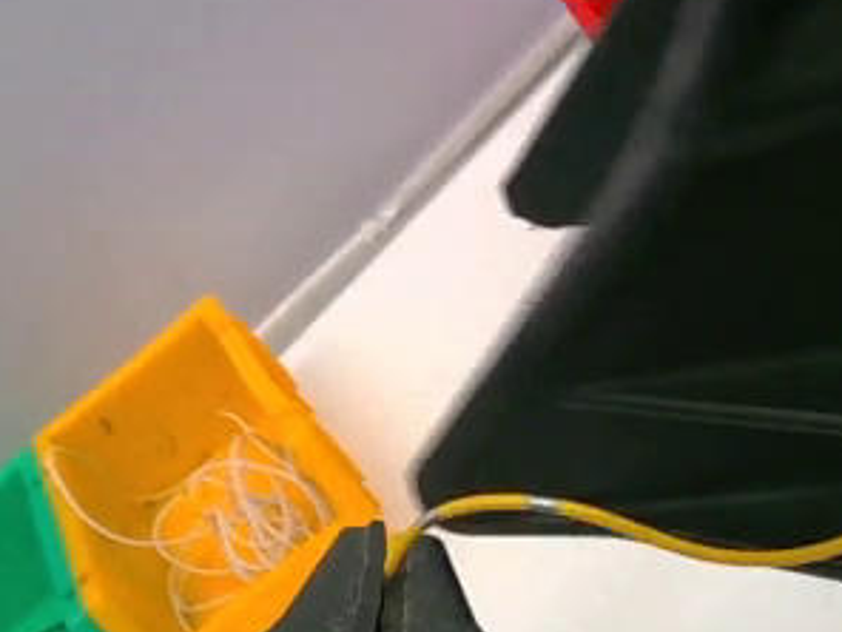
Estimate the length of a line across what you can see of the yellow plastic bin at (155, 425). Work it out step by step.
Actual span ≈ 12.4 cm
Opposite edges: (80, 592), (307, 405)
Span in the image = √((307 − 80)² + (592 − 405)²) = 294 px
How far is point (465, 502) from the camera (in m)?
0.157
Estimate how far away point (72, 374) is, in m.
0.631
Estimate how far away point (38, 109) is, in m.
0.565
